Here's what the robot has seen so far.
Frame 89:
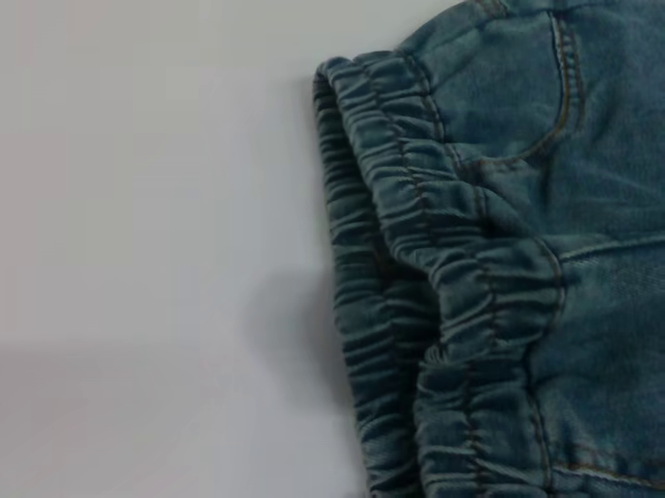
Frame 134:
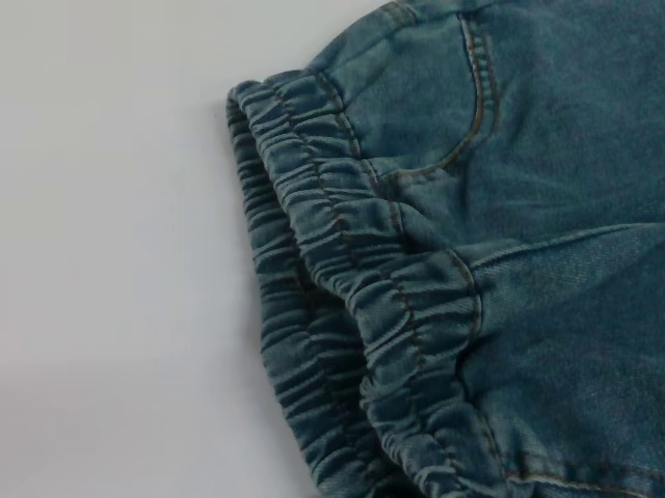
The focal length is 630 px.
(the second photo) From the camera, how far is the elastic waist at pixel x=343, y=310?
239 mm.
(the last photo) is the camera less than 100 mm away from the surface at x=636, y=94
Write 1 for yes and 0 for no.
0
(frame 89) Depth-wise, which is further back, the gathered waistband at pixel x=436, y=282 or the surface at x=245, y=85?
The surface at x=245, y=85.
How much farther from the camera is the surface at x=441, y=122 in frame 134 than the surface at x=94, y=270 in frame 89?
39 mm.
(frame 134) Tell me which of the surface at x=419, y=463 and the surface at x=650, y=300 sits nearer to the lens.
The surface at x=419, y=463.
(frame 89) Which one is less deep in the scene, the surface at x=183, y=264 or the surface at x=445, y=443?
The surface at x=445, y=443.
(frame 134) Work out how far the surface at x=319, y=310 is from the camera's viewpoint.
242 mm.
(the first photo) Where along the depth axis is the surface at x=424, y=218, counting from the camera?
245 mm.
